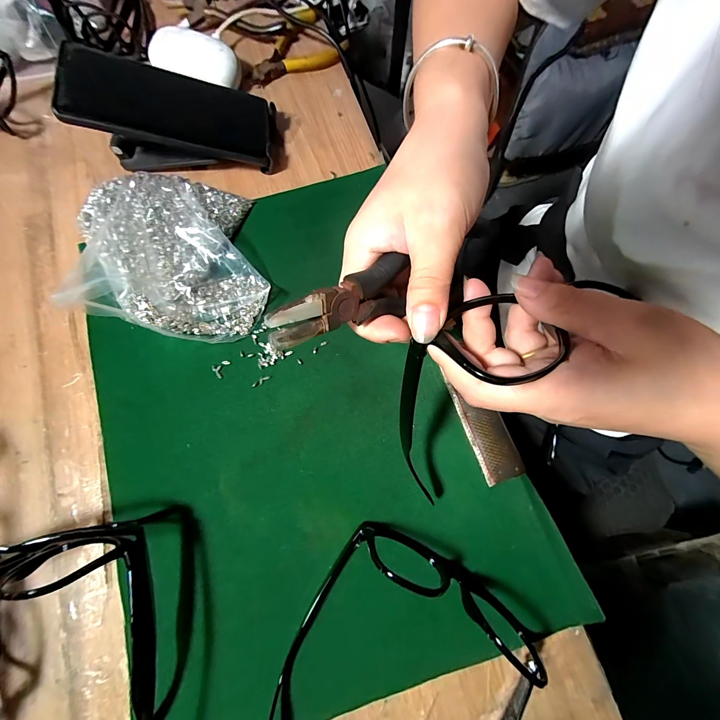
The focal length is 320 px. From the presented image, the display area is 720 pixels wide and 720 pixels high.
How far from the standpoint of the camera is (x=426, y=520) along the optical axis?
9.73 inches

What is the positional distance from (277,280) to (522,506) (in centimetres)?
28.3

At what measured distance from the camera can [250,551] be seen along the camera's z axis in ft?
0.79

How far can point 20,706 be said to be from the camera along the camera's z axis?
21.9 centimetres

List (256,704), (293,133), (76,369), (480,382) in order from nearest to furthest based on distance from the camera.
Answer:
(480,382)
(256,704)
(76,369)
(293,133)

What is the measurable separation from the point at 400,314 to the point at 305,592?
0.705 feet

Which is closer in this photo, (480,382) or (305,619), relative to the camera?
(480,382)

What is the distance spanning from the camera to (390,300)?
16.4 centimetres

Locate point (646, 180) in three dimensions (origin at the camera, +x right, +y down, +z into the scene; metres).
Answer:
(0.144, -0.090, 0.159)

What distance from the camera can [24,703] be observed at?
0.22 meters

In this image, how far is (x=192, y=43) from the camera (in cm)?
32.8

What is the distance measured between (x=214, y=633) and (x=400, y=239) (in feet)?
0.96

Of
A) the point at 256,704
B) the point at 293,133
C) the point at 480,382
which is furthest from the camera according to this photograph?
the point at 293,133

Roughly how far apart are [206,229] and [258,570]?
0.930 feet

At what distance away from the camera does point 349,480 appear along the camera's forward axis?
0.838 feet

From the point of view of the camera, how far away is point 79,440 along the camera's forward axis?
0.26m

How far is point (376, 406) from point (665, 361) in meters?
0.18

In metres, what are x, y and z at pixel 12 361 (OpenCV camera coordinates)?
(-0.302, 0.001, 0.275)

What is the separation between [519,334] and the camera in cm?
17.3

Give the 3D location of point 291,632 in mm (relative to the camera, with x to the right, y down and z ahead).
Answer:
(-49, 195, 228)

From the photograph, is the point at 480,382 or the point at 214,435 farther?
the point at 214,435

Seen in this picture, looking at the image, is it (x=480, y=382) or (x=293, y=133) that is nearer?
(x=480, y=382)

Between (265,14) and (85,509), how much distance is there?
1.749ft
